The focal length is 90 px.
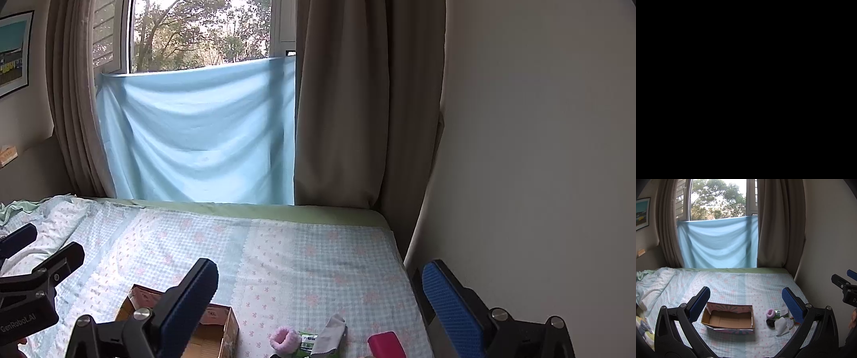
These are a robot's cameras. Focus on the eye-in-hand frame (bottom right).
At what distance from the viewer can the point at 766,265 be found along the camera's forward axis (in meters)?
1.074

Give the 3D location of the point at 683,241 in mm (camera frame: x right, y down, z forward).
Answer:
(-1004, -353, 1055)

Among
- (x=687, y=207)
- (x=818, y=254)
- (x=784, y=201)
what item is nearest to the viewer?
(x=818, y=254)

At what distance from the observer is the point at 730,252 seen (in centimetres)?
118.4

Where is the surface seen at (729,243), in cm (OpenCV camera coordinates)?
(-23.3, -27.4, 112.2)

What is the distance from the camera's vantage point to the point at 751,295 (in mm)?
689

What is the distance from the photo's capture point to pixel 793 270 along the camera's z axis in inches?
40.25

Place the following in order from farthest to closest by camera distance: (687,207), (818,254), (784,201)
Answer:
(687,207), (784,201), (818,254)

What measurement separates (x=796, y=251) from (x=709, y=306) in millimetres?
1062

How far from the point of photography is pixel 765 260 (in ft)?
3.367

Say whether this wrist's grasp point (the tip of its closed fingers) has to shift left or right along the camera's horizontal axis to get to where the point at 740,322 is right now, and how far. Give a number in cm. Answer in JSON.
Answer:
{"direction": "left", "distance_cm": 3.8}

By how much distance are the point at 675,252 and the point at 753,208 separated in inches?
49.96

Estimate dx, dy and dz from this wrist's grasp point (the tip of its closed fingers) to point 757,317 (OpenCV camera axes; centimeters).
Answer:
(7.5, 34.8, 38.0)

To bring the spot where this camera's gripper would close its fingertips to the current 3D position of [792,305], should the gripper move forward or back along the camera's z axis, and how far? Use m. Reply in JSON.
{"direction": "back", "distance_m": 0.049}

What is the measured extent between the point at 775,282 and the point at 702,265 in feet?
3.725

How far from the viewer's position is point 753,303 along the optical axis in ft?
2.037

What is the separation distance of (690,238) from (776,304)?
1.372 m

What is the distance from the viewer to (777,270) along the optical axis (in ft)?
3.307

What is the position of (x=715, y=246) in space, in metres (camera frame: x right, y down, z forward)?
(-0.439, -0.241, 1.130)

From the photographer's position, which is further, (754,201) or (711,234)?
(711,234)

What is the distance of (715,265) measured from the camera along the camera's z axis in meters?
1.277

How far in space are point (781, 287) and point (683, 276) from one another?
1143mm

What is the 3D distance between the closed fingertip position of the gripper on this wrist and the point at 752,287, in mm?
671

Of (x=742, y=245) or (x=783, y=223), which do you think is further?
(x=742, y=245)

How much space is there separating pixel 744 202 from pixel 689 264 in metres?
1.333

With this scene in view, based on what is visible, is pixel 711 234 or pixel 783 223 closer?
pixel 783 223

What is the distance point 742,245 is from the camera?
114.7 cm
